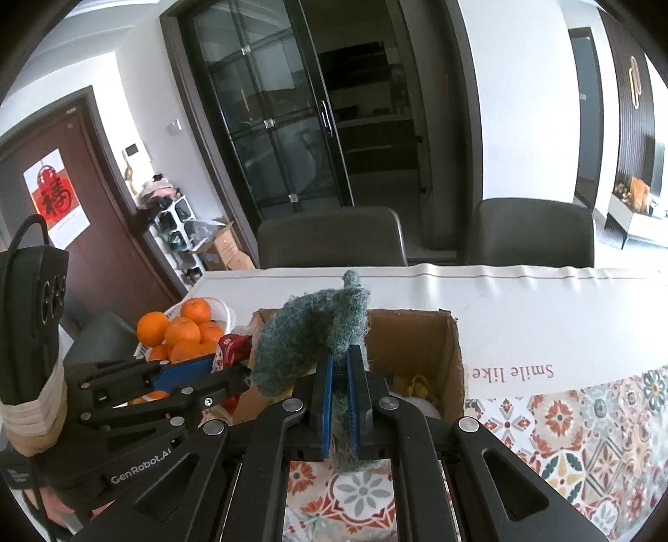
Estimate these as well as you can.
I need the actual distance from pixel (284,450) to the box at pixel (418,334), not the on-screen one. 9.0 inches
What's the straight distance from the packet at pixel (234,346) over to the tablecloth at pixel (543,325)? 18.6 inches
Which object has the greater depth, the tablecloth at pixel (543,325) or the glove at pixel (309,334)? the tablecloth
